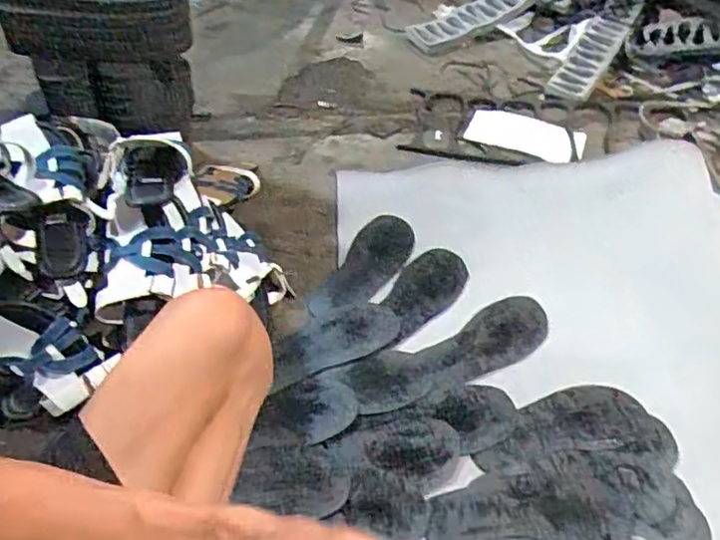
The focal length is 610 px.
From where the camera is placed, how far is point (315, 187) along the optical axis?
3.773 ft

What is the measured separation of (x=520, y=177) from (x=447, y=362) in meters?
0.453

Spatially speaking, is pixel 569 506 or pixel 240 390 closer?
pixel 240 390

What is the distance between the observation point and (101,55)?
41.75 inches

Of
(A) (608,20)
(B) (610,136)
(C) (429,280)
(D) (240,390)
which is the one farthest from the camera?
(A) (608,20)

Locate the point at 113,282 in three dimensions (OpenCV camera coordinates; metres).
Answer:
(-0.299, 0.015, 0.742)

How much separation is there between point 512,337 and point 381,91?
0.701 meters

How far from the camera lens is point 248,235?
99.8cm

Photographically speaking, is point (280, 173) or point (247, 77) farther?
point (247, 77)

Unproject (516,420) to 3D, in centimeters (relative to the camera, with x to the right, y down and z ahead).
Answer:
(21.3, 20.7, 83.7)

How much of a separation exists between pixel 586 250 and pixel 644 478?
42.5 cm

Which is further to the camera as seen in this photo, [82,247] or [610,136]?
[610,136]

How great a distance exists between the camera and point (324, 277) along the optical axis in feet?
3.355

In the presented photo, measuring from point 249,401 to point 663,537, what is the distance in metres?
0.530

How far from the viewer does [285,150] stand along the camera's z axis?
120.6cm

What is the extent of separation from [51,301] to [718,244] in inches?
40.55

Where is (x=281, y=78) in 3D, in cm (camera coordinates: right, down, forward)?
(-18.6, -45.6, 145.3)

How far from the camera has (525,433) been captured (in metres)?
0.823

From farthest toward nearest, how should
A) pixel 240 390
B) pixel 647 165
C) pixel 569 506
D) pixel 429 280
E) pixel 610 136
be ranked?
pixel 610 136 > pixel 647 165 > pixel 429 280 > pixel 569 506 > pixel 240 390

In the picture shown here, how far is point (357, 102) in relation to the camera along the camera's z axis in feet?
4.444

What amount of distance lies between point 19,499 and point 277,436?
43.7 centimetres

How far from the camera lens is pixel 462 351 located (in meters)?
0.919

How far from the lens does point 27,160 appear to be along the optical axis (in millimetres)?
743
